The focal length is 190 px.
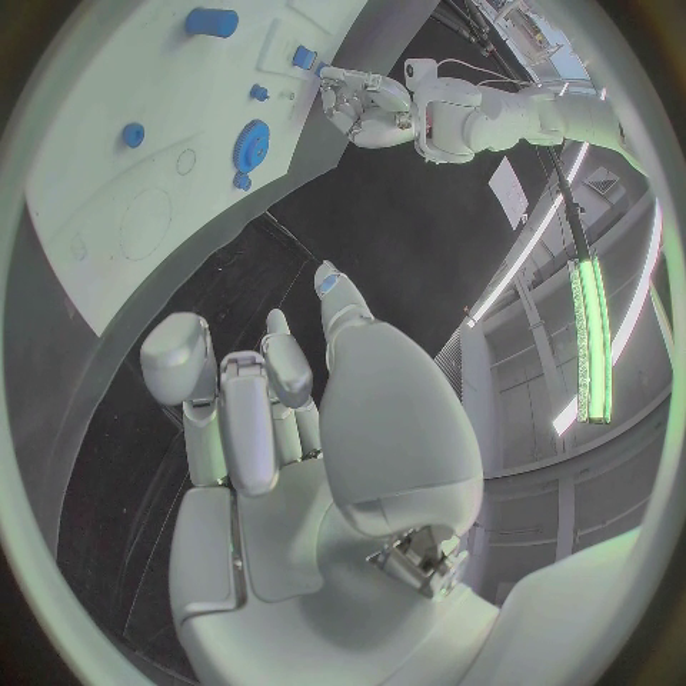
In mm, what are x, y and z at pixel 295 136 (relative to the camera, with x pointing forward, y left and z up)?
(271, 76, 303)

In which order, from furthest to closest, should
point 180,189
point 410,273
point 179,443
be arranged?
point 410,273 → point 179,443 → point 180,189

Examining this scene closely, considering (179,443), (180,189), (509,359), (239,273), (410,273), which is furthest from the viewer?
(509,359)

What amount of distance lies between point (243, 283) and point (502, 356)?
307.2 centimetres

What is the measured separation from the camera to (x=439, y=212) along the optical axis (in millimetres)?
799

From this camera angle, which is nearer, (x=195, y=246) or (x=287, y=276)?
(x=195, y=246)

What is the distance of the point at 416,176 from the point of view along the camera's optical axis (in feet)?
2.414

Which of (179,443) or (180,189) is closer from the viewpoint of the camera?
(180,189)

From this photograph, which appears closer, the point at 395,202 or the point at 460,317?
the point at 395,202

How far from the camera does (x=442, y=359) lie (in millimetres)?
1492

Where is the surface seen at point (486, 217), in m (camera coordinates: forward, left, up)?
(0.782, -0.824, 0.547)

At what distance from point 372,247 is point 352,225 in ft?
0.435

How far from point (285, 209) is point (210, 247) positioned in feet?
2.223

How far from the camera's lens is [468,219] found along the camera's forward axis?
79.9 centimetres

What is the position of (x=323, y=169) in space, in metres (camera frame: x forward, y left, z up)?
(0.542, 0.042, 0.461)

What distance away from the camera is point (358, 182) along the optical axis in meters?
0.762

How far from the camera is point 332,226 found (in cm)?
85.3

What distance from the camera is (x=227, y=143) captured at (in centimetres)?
15.6

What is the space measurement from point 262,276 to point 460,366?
1.811m

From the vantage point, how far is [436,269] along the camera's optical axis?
0.922 m

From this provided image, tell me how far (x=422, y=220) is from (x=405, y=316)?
0.423 m

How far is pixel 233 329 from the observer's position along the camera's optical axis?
27.20 inches

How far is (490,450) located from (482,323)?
4.851ft
